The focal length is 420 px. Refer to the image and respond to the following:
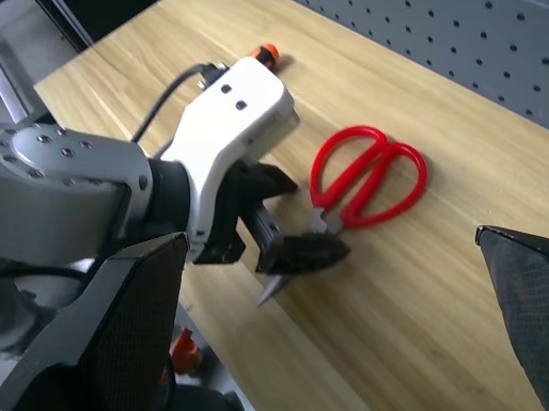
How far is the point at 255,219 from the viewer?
0.265 metres

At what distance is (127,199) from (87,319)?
151mm

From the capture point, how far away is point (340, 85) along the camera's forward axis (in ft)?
1.282

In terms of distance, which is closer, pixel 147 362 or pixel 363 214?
pixel 147 362

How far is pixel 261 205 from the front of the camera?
0.274m

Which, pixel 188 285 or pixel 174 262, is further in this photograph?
pixel 188 285

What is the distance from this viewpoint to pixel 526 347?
0.266 ft

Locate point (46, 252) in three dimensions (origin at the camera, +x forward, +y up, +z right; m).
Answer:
(0.195, -0.021, -0.103)

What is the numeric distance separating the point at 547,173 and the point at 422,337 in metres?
0.150

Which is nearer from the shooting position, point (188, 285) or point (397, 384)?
point (397, 384)

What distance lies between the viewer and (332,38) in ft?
1.406

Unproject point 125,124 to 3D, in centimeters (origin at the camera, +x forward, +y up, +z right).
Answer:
(45.8, 8.7, -15.9)

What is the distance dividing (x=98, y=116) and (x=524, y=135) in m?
0.423

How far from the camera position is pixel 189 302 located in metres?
0.323

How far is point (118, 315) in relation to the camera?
0.070m

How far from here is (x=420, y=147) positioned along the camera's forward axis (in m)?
0.330

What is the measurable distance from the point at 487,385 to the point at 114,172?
236 mm

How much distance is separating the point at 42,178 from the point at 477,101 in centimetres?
31.6

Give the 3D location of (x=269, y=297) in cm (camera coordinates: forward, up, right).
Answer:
(30.7, -6.7, -0.3)

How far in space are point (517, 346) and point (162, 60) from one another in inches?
19.50

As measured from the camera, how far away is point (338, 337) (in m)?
0.276

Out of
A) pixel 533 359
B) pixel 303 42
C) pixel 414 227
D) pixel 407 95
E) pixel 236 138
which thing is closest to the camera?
pixel 533 359

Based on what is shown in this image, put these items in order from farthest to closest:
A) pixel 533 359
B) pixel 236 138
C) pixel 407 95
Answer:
pixel 407 95 > pixel 236 138 > pixel 533 359
